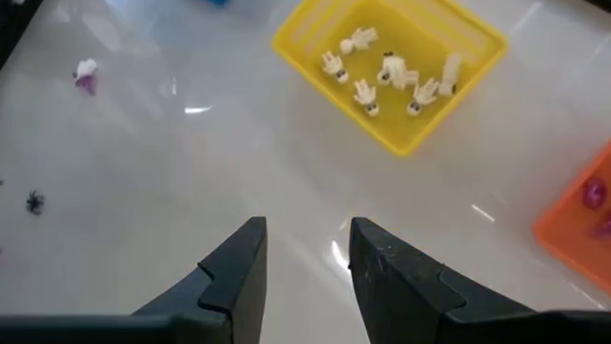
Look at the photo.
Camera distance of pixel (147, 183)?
About 16.3 in.
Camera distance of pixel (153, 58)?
It's 16.8 in away.
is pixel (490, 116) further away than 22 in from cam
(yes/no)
No.
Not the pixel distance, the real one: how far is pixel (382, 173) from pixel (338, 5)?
Just about 6.1 in.
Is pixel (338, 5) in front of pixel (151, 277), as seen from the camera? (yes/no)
Yes.
